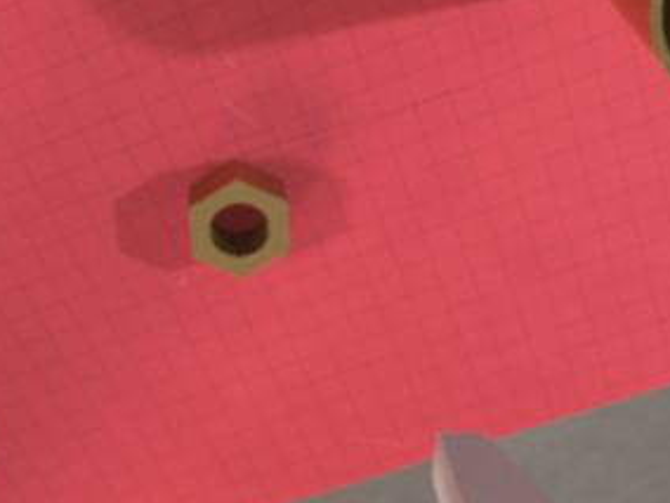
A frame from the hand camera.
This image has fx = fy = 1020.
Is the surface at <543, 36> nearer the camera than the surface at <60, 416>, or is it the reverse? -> The surface at <543, 36>.
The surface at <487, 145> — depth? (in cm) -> ~41.8 centimetres.
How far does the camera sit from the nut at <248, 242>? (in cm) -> ~41.6 centimetres.
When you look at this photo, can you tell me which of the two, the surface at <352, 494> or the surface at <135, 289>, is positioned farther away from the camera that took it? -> The surface at <352, 494>.
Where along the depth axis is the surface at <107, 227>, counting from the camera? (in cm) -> ~41.6 centimetres.
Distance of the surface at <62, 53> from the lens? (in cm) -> ~37.6 centimetres.
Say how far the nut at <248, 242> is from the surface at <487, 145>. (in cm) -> ~10.3 centimetres.
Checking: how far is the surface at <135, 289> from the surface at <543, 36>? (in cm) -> ~19.3 centimetres.
